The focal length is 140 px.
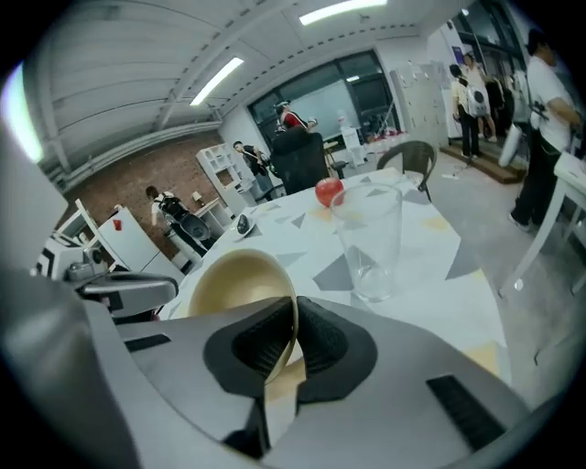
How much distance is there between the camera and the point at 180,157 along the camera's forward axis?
2.478 meters

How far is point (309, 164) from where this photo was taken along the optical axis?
3.693 feet

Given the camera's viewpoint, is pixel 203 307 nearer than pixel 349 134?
Yes

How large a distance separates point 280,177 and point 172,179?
278.8cm

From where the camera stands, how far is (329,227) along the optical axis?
310 mm

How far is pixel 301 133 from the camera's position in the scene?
3.292ft

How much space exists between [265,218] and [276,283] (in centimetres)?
40.2

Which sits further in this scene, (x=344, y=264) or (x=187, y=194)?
(x=187, y=194)

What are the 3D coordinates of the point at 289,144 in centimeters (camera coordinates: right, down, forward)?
(-4.5, -71.6, 106.8)

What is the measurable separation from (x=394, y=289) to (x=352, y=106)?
3.832 m

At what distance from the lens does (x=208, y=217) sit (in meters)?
2.679

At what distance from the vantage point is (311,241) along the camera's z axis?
296 millimetres

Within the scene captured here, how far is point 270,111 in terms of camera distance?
3033 mm

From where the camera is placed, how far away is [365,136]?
269.0 centimetres

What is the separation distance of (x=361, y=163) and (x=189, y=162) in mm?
3998

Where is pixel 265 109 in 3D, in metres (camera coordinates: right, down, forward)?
(-0.816, -3.246, 3.040)

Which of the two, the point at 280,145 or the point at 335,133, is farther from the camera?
the point at 335,133

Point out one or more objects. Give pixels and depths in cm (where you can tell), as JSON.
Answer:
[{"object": "glass", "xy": [372, 240]}, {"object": "tan bowl", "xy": [234, 280], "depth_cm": 14.0}]
